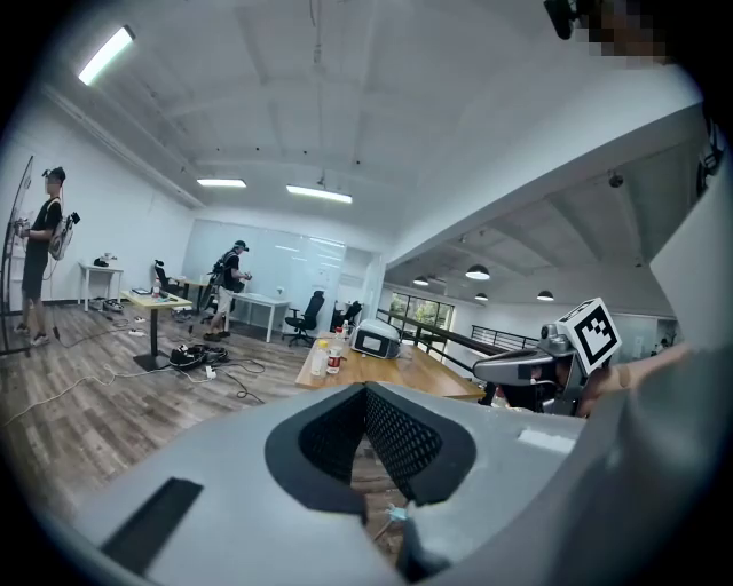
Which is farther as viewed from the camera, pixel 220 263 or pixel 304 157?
pixel 304 157

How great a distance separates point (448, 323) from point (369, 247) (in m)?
5.41

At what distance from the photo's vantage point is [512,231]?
357.1 cm

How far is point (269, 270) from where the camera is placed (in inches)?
151.41

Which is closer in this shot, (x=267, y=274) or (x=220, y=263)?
(x=220, y=263)

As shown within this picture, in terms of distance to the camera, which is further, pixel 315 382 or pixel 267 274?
pixel 267 274

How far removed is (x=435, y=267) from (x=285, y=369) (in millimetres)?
6245

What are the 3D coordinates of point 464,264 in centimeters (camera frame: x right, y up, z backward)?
(402.6, 121.4, -649.0)

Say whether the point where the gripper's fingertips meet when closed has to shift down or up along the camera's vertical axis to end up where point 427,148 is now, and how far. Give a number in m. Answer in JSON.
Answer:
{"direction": "up", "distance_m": 2.495}

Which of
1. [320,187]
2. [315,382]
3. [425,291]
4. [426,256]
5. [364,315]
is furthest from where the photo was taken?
[425,291]

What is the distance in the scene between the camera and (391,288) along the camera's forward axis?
7.04m

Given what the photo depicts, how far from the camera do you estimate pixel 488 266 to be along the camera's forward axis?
19.331ft

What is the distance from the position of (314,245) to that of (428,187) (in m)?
2.85

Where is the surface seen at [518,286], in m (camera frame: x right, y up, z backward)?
(6.285, 0.323, -5.806)

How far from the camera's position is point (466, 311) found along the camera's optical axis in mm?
7690

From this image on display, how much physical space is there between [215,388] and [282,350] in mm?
1523

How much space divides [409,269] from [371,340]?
5.86 metres

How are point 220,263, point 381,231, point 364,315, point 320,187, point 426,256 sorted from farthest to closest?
point 426,256 → point 364,315 → point 381,231 → point 320,187 → point 220,263

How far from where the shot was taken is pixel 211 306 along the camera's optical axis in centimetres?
287.1

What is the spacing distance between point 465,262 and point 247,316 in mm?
7510

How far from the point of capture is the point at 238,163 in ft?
9.01

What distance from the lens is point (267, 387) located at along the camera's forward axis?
161.9 centimetres

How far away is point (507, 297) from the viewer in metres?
6.17

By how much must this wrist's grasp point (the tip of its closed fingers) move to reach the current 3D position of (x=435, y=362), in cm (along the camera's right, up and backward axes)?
(55.8, -50.0, -119.1)

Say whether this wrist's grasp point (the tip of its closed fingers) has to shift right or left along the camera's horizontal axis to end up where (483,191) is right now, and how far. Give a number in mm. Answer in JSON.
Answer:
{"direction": "right", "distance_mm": 1087}

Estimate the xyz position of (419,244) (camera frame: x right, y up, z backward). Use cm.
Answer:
(84.8, 79.7, -261.7)

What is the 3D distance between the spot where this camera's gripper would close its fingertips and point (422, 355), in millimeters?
1500
